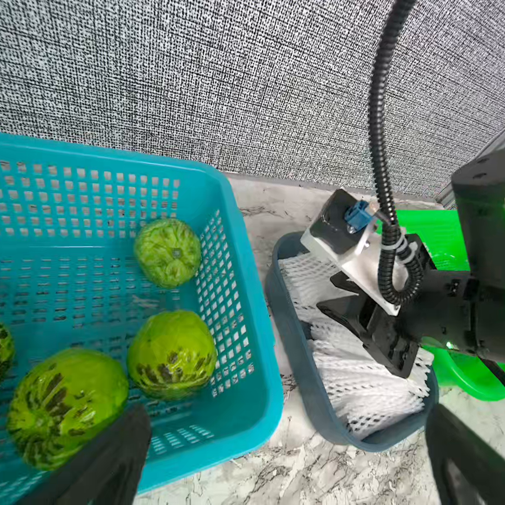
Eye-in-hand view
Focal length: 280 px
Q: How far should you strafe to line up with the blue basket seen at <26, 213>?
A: 244 mm left
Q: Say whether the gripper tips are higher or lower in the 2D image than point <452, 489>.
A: Higher
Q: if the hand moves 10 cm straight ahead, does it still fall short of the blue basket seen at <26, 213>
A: Yes
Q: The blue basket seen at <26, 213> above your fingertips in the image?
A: Yes
